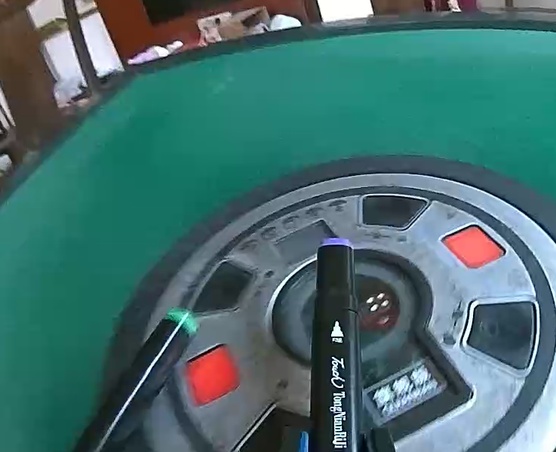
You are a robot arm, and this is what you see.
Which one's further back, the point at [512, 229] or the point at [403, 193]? the point at [403, 193]
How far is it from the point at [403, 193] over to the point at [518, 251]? 69mm
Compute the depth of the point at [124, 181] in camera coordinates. 347mm
